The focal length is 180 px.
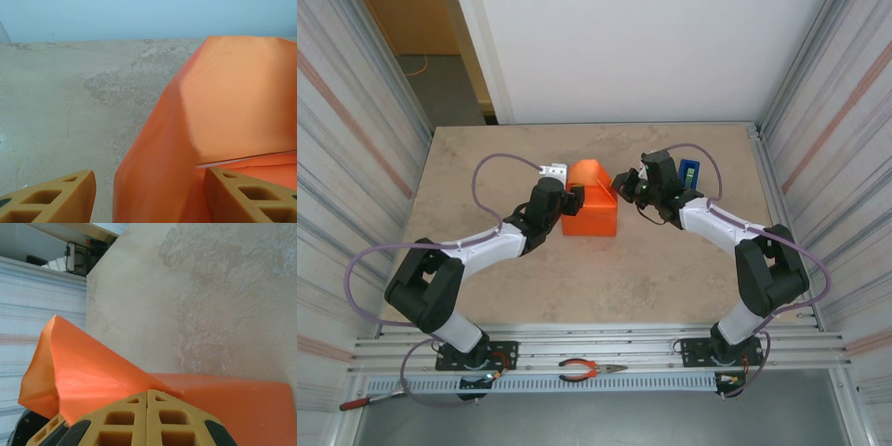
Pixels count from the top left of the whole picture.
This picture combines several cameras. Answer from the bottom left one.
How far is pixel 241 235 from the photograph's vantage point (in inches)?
8.85

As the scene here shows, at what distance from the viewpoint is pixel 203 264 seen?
27.0 cm

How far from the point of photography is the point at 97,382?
99 mm

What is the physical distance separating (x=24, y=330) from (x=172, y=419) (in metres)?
0.697

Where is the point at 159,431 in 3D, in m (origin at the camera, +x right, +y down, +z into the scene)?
(0.004, 0.031, 0.058)

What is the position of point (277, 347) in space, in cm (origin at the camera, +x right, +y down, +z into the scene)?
(13.3, 1.5, 18.6)

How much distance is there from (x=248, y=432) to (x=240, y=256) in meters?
0.195

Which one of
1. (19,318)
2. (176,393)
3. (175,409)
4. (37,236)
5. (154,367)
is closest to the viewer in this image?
(175,409)

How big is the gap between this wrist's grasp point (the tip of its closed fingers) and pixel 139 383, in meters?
0.009

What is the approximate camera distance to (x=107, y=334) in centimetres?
53.1

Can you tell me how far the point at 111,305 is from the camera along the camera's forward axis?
20.60 inches

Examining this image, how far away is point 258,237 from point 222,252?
45 millimetres

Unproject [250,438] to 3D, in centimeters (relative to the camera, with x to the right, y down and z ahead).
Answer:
(7.5, 7.6, 13.1)

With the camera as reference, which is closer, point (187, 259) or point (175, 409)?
point (175, 409)

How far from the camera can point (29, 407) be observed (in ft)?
0.530

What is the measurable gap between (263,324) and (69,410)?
20.2cm

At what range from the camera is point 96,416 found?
0.219 ft

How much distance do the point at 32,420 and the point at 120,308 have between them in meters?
0.328

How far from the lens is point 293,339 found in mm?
176

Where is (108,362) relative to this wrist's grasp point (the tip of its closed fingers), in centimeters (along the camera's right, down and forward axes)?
(-2.2, -1.8, 0.6)

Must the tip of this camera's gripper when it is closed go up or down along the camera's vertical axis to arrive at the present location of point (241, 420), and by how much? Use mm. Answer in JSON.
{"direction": "down", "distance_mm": 27}

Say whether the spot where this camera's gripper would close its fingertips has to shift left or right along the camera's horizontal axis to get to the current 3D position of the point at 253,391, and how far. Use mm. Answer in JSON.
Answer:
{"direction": "right", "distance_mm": 81}

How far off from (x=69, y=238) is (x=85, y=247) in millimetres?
247

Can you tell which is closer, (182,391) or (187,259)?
(182,391)

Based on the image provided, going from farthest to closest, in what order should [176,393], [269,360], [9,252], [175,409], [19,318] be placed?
[9,252] → [19,318] → [269,360] → [176,393] → [175,409]

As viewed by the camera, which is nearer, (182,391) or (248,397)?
(182,391)

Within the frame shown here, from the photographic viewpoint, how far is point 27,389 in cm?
15.8
